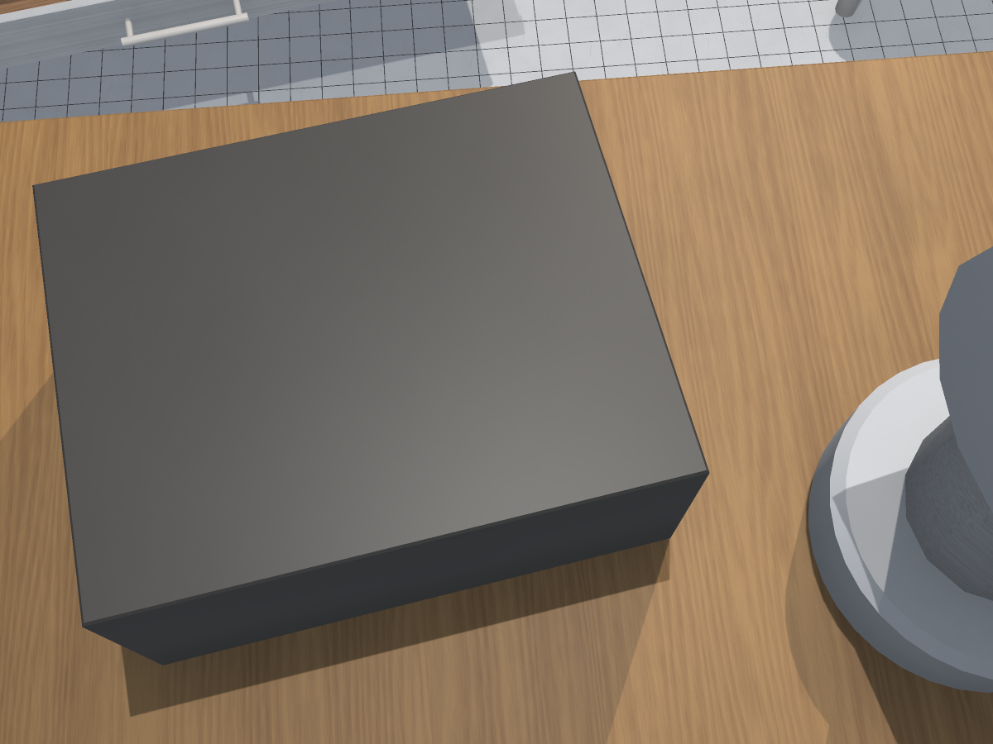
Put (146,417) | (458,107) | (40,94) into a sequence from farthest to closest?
1. (40,94)
2. (458,107)
3. (146,417)

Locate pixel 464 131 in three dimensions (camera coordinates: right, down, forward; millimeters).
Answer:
(-10, -76, 357)

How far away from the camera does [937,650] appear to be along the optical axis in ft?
1.123

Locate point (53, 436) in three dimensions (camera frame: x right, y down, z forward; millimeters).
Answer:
(-158, 23, 403)

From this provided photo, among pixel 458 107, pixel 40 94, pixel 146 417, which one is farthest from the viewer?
pixel 40 94

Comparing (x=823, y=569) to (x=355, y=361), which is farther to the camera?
(x=823, y=569)

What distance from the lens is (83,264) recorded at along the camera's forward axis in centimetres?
33.9

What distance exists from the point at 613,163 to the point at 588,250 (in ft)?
0.377

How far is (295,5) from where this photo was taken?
136.5 cm

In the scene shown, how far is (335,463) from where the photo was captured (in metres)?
0.316

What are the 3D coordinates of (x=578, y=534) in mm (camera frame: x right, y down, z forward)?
(25, 50, 346)

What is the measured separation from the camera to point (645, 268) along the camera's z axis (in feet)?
1.403

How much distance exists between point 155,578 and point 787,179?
280 mm

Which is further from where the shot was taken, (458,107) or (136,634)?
(458,107)

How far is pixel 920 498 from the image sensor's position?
34.4cm

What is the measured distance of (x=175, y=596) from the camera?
0.302 meters

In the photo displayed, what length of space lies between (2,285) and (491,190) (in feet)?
0.661

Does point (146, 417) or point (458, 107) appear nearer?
point (146, 417)

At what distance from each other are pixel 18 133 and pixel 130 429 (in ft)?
0.632

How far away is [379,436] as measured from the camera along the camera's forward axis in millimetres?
319

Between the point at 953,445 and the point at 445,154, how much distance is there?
6.87 inches

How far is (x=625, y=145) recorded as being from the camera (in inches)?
17.64

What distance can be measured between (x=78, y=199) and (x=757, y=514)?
24.6cm
